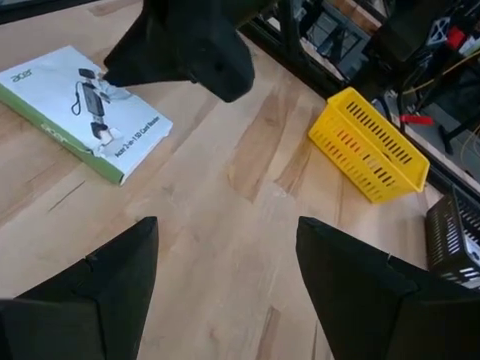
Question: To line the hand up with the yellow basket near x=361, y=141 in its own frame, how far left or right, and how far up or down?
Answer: 17.8 cm right, then 3.9 cm down

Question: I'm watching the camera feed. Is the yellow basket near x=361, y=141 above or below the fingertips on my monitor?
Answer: above

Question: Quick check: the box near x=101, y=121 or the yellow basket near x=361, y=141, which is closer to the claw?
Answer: the box

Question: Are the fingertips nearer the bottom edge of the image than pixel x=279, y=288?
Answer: no

